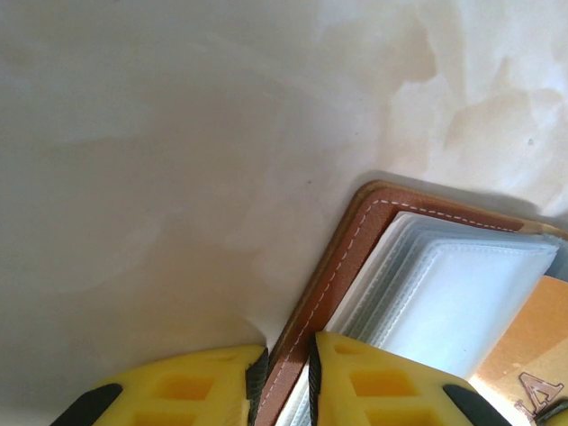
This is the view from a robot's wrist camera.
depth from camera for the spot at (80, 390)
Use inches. 2.6 inches or so.
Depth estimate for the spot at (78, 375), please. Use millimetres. That's 63 millimetres.
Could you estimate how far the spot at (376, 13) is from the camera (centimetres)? Around 4.8 centimetres.
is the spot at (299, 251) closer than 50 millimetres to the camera Nope
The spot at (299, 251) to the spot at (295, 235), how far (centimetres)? Best guess: 0.4 centimetres.
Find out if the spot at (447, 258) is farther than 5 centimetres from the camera Yep
